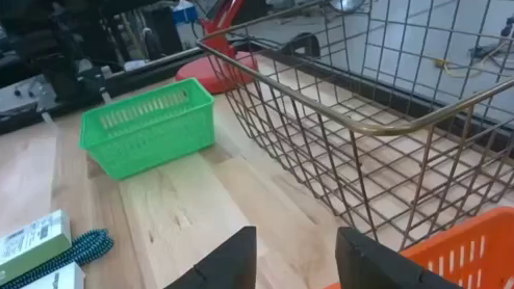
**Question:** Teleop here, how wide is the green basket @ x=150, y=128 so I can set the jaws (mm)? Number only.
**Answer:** 138

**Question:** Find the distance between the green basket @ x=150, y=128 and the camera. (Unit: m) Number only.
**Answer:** 0.367

